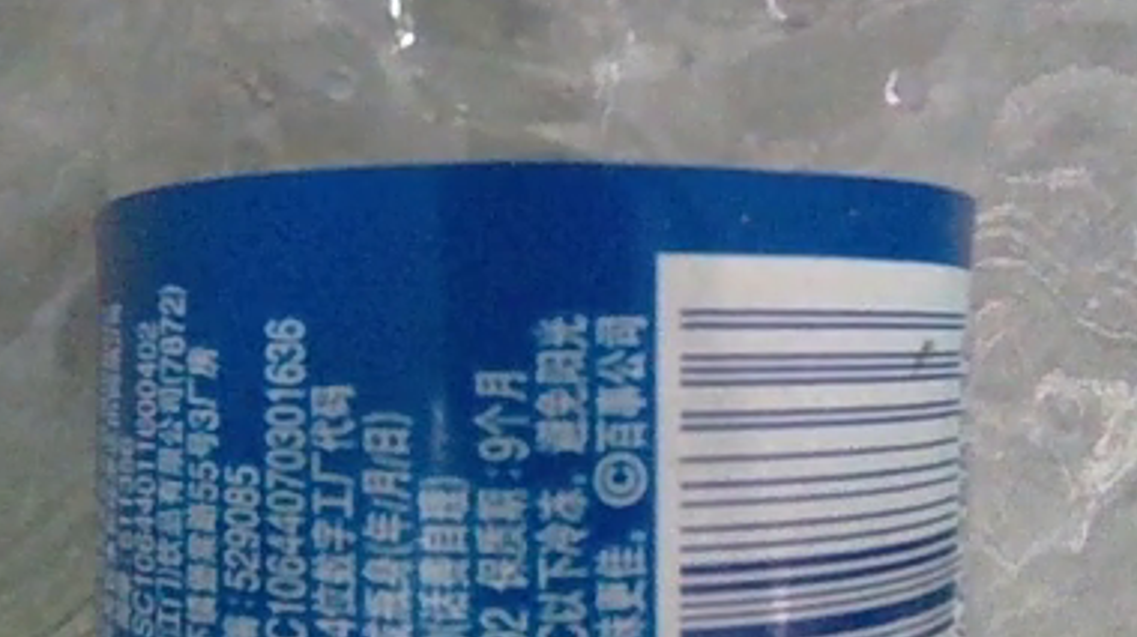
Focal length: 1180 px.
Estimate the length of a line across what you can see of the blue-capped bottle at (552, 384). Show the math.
Actual size: about 4.9 cm
Edge pixels: (104, 379), (962, 389)
Size in the image = sqrt((962 - 104)^2 + (389 - 379)^2) = 858 px
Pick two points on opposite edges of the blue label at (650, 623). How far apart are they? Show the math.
Actual size: about 4.9 cm
Edge pixels: (102, 619), (955, 626)
Size in the image = sqrt((955 - 102)^2 + (626 - 619)^2) = 853 px
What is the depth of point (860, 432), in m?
0.060
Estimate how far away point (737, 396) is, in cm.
5.7
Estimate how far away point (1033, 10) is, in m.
0.133
